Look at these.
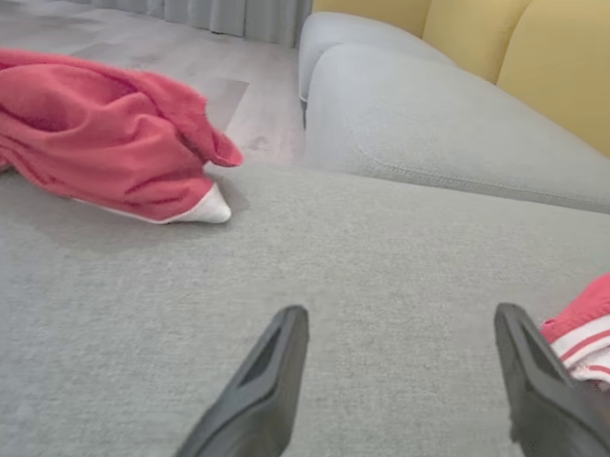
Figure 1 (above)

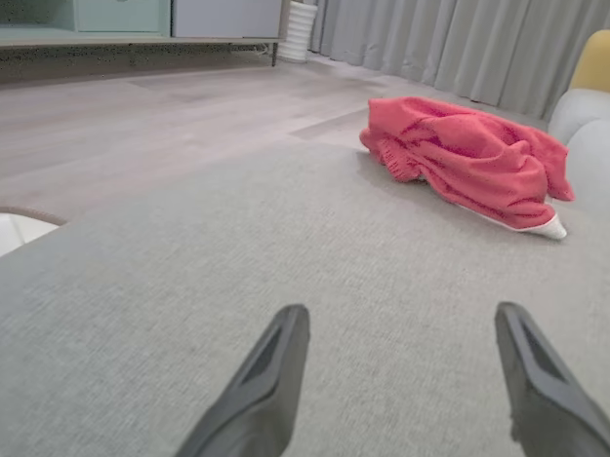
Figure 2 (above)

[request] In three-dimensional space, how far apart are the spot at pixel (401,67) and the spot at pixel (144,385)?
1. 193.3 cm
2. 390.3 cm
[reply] 2
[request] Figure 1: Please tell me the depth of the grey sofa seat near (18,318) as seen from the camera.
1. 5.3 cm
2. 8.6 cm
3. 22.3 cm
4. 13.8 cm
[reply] 3
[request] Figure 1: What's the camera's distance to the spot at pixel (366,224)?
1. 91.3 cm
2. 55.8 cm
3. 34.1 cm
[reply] 3
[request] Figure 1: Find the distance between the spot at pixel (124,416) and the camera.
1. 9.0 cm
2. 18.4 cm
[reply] 2
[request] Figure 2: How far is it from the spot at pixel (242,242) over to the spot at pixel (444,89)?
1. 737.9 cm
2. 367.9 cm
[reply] 2
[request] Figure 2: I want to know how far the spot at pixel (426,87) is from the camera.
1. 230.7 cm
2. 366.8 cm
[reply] 2
